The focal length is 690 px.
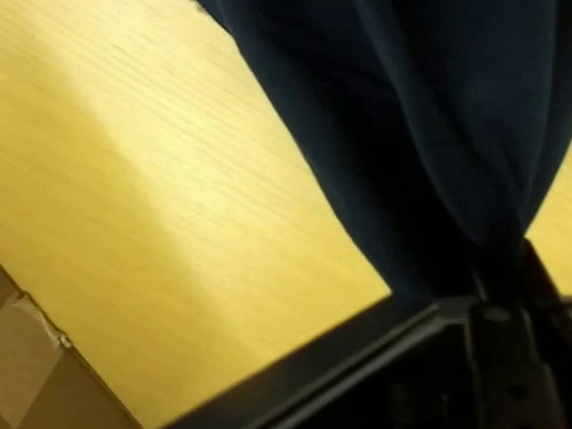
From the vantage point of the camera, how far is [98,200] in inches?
20.51

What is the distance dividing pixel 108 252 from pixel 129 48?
17.2 centimetres

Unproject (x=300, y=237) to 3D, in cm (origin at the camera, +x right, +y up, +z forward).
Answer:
(1.1, -1.7, 50.2)

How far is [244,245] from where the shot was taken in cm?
51.7

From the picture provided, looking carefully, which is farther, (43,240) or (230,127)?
(43,240)

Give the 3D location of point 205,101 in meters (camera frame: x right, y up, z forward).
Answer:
(-0.051, 0.072, 0.455)

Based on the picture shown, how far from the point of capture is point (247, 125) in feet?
1.505

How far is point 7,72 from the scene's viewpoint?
1.554ft

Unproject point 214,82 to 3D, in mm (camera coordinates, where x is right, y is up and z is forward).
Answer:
(-44, 84, 446)

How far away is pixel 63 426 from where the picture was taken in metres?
0.604

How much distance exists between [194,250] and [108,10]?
181 mm

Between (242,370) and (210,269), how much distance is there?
109mm

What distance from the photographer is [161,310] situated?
0.573 m

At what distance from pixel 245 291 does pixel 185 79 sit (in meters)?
0.176

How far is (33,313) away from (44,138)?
0.169 metres

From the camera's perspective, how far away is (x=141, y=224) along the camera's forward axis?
1.724 feet

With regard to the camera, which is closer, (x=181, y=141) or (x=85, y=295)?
(x=181, y=141)

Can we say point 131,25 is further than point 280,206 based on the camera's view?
No

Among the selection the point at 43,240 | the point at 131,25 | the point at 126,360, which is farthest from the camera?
the point at 126,360

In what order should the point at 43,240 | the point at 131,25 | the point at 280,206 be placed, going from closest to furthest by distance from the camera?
1. the point at 131,25
2. the point at 280,206
3. the point at 43,240

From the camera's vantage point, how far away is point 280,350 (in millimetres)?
571

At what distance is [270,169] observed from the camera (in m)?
0.474

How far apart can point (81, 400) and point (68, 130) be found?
25.5cm
